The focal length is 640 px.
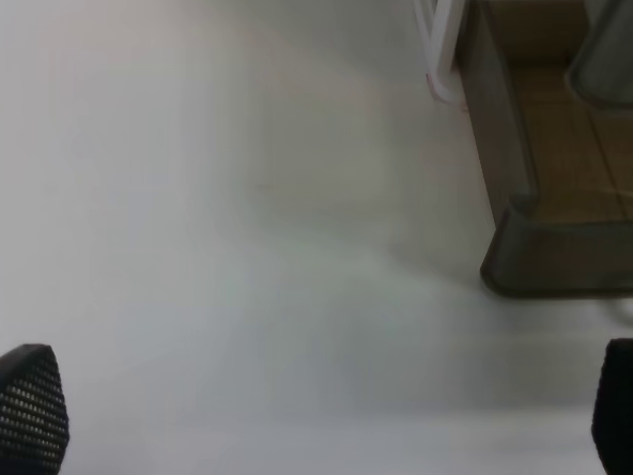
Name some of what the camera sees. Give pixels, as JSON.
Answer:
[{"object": "white handle", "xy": [446, 34]}]

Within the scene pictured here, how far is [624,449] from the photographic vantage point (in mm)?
110

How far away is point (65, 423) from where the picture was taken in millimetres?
123

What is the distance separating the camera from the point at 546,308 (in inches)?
10.49

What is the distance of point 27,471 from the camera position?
107 mm

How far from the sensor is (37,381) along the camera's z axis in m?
0.110

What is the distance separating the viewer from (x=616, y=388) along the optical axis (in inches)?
4.43

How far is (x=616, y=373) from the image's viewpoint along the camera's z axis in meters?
0.113
